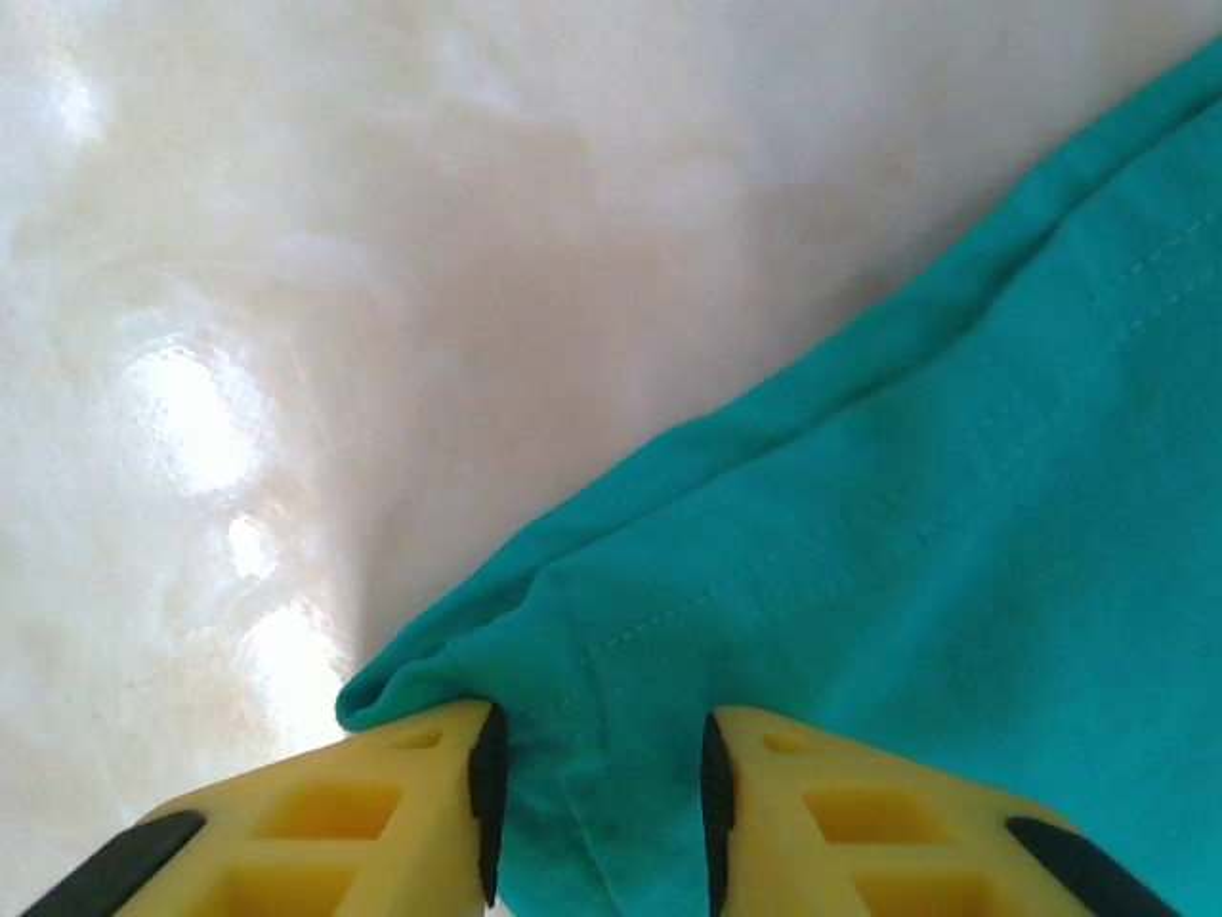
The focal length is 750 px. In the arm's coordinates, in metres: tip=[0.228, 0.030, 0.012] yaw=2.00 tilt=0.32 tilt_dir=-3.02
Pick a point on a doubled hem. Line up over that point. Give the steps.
Doubled hem: pixel (631, 640)
Spot straight below the gripper: (604, 739)
Offset right in the picture ≈ 0.002 m
Offset up in the picture ≈ 0.014 m
Picture right, in the arm's axes = (cos(yaw), sin(yaw)) = (cos(2.00), sin(2.00)) = (-0.416, 0.909)
Picture up, in the arm's axes = (-sin(yaw), cos(yaw)) = (-0.909, -0.416)
Move = offset right × picture right + offset up × picture up = 0.002 × (-0.416, 0.909) + 0.014 × (-0.909, -0.416) = (-0.014, -0.004) m
Goal = tip + move = (0.228, 0.030) + (-0.014, -0.004) = (0.214, 0.026) m
Distance to move = √((-0.014)² + (-0.004)²) = 0.015 m
Lined up before moving (within 0.02 m)? 0.015 < 0.02, so yes
